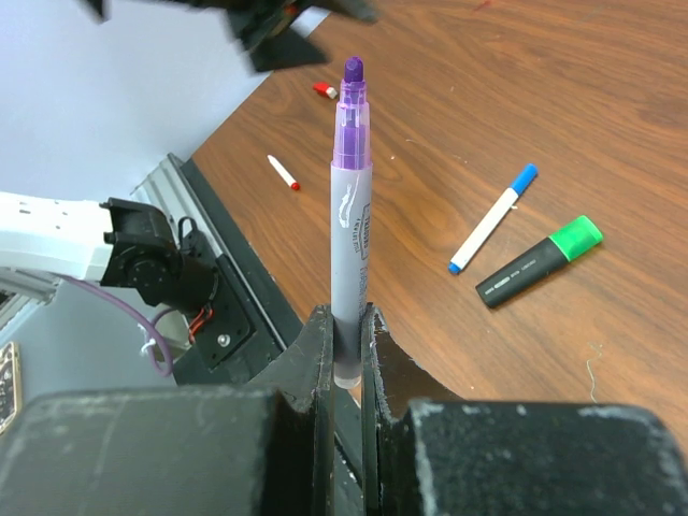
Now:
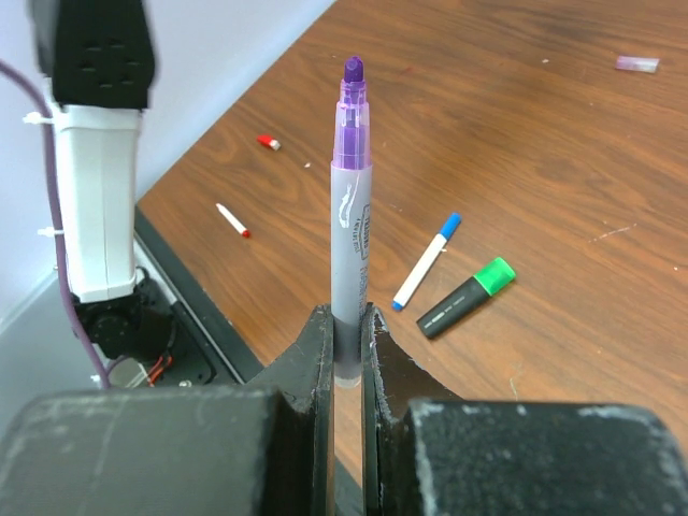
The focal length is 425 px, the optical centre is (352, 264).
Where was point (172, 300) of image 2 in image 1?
[218, 253]
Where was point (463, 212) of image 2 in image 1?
[541, 164]
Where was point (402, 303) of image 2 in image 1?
[461, 266]
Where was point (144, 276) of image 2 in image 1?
[192, 228]
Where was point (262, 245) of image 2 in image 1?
[312, 199]
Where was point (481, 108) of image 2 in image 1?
[571, 42]
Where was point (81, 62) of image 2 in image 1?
moved
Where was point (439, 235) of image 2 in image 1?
[509, 190]
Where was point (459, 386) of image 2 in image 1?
[522, 364]
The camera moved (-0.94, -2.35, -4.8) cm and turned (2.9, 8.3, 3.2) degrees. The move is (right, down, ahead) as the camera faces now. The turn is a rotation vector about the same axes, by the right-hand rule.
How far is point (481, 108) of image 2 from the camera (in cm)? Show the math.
In image 1: (571, 42)
Lens distortion: small
Without the rotation = (571, 42) rotated by (-2.9, -8.3, -3.2) degrees = (483, 71)
Shift in y = 71 - 108 = -37 px
Pixels from centre = 71 - 264 = -193 px
Depth = (focal length · move down - pixels from centre · move ahead) / shift = (425 · (-2.35) - (-193) · (-4.8)) / (-37) = (-998.75 - 926.4) / (-37) = -1925.15 / (-37) = 52.0 cm
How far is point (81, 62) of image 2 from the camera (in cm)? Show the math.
In image 1: it moved, so can't triangulate
Estimated depth ≈ 26.9 cm
